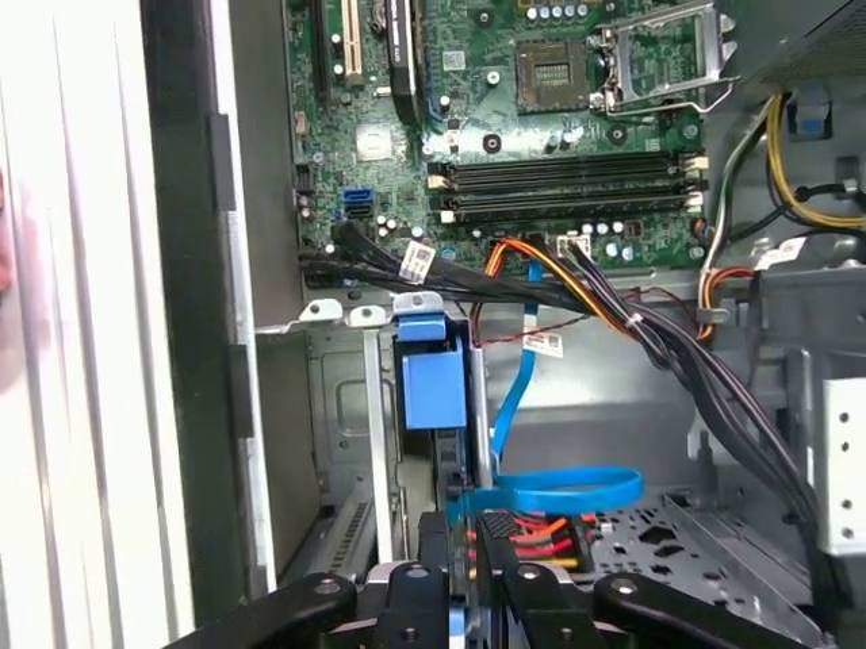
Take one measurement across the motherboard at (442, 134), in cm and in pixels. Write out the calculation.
Real size ≈ 24.5 cm
Opposite edges: (292, 134), (701, 134)
Size in pixels = 701 - 292 = 409 px
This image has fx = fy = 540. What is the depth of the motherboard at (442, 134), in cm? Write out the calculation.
Distance = focal length · real size / size in pixels = 540 · 24.5 / 409 = 32.3 cm
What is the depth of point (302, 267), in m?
0.314
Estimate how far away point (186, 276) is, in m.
0.173
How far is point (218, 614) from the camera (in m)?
0.178
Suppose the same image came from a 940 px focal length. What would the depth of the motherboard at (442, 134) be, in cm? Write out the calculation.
Distance = focal length · real size / size in pixels = 940 · 24.5 / 409 = 56.3 cm
